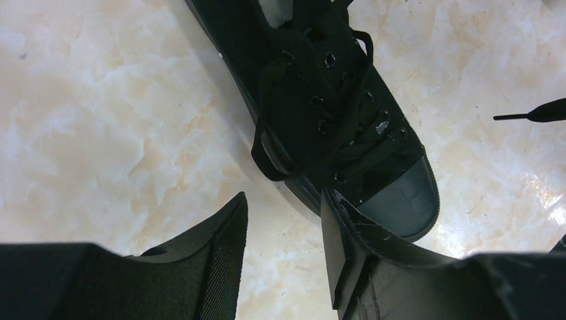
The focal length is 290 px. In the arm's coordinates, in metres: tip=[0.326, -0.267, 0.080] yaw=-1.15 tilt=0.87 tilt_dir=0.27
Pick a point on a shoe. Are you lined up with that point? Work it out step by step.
Shoe: at (336, 141)
Spot straight below the gripper: (272, 185)
Gap right in the image: about 0.032 m
Gap up in the image: about 0.030 m
Image right, in the arm's axes = (cos(yaw), sin(yaw)) = (cos(-1.15), sin(-1.15)) = (0.408, -0.913)
Image up, in the arm's axes = (-sin(yaw), cos(yaw)) = (0.913, 0.408)
Move = gap right * image right + gap up * image up = 0.032 * (0.408, -0.913) + 0.030 * (0.913, 0.408) = (0.040, -0.017) m
New position = tip + move = (0.326, -0.267) + (0.040, -0.017) = (0.366, -0.284) m
Length of the move = sqrt(0.040^2 + (-0.017)^2) = 0.043 m
Lined up (within 0.02 m)? 0.043 >= 0.02, so no
